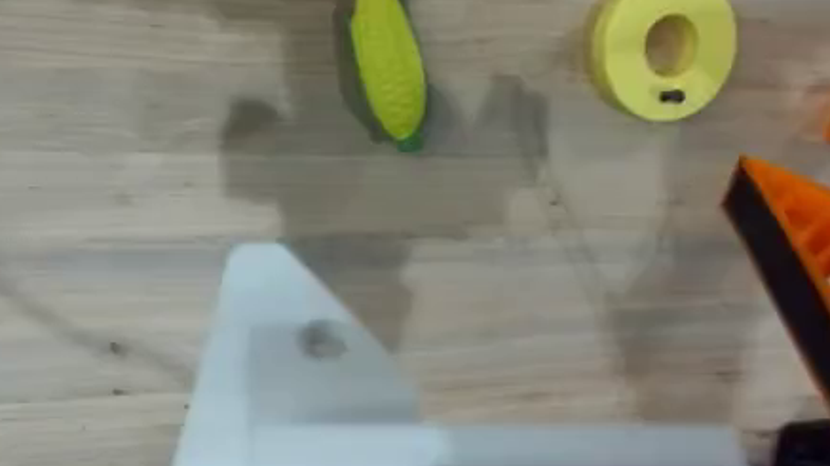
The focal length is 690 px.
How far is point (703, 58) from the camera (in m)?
0.42
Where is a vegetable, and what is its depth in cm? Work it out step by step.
Pixel: (388, 58)
Edge pixels: (360, 71), (419, 57)
Span in the image = sqrt((419 - 360)^2 + (71 - 57)^2) = 61 px
True span: about 3.2 cm
Distance = focal length * true span / span in the image = 690 * 3.2 / 61 = 36.2 cm
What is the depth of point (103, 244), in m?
0.36
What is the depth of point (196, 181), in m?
0.37
